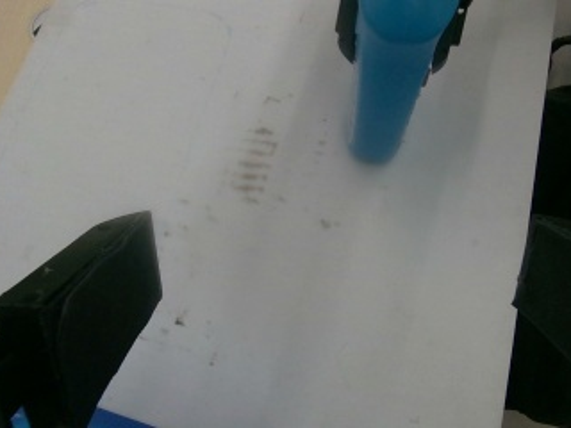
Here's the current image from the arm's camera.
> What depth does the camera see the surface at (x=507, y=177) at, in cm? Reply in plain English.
32.5 cm, roughly.
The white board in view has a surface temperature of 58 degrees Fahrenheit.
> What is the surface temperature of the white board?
The surface temperature of the white board is 58 degrees Fahrenheit.
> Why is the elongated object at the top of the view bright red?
The elongated object at the top is not red; it is blue.
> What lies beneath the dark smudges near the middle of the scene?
The dark smudges are on a white, flat surface.
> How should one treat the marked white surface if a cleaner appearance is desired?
Wipe it gently with a damp cloth.
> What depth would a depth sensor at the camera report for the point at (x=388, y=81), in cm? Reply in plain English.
Looks like 22.4 cm.
